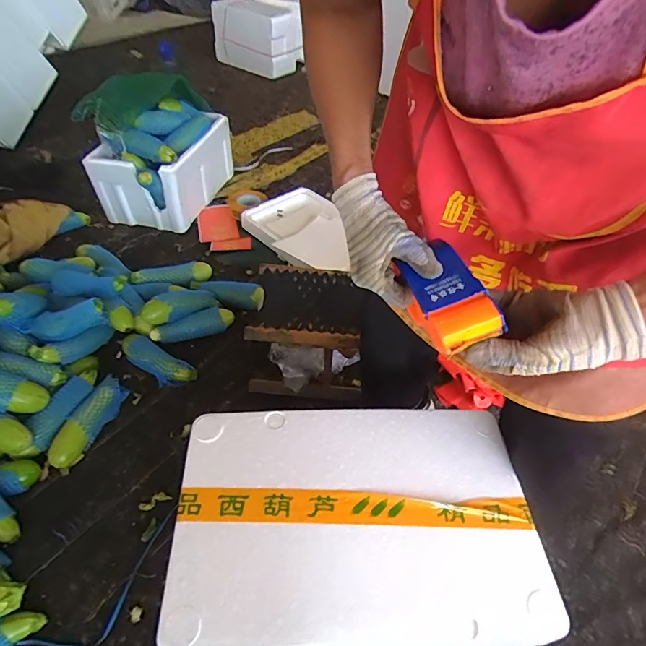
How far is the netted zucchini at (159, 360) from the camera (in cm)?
110.1
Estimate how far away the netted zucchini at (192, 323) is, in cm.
117.0
